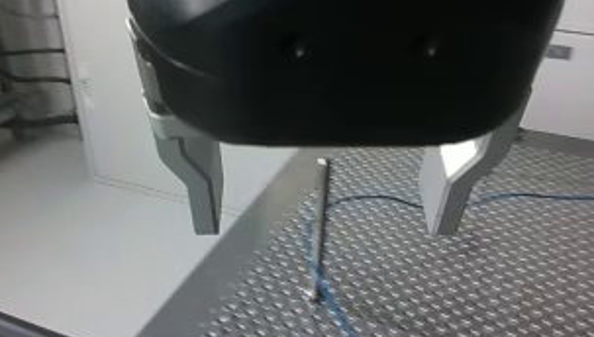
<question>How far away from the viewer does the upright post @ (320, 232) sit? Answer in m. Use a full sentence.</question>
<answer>The scene depth at the upright post @ (320, 232) is 0.54 m.</answer>
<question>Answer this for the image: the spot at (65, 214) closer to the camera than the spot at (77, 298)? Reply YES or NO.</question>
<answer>NO.</answer>
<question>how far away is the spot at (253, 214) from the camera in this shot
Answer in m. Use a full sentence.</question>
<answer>By my estimate, the spot at (253, 214) is 0.71 m from the camera.</answer>
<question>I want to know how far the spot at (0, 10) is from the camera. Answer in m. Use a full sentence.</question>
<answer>The distance from the camera to the spot at (0, 10) is 2.09 m.</answer>
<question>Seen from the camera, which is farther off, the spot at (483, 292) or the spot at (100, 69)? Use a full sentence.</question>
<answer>Comparing the spot at (483, 292) with the spot at (100, 69), the object at greater depth is the spot at (100, 69).</answer>
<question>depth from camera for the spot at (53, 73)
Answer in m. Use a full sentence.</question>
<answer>The spot at (53, 73) is at a depth of 2.13 m.</answer>
